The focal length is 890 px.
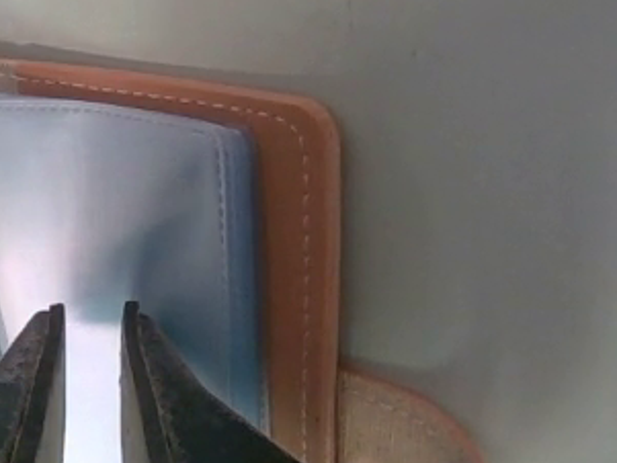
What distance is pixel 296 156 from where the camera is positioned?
118mm

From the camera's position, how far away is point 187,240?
131 mm

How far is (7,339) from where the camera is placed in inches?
6.34

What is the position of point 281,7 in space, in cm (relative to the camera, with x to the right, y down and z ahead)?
(-0.4, -2.8, 11.3)

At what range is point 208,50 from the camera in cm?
12.2

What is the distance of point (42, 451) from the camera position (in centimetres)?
9.1

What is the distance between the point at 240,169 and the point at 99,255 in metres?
0.03

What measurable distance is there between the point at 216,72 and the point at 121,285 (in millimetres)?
40

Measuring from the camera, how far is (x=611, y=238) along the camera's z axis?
0.10 m

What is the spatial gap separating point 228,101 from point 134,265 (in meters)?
0.03

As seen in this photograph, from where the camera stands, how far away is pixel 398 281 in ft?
0.40

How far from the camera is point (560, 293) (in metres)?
0.11

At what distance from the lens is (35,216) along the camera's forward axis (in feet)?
0.47

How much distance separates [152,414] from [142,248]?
44mm

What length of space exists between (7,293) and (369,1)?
0.09 meters

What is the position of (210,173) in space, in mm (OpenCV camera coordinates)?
(-14, -8, 124)

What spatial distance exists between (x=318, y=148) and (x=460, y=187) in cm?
1.8

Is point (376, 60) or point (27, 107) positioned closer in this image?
point (376, 60)

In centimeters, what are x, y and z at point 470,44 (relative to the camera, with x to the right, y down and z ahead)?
(1.7, -2.0, 10.3)

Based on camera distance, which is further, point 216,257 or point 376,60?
point 216,257
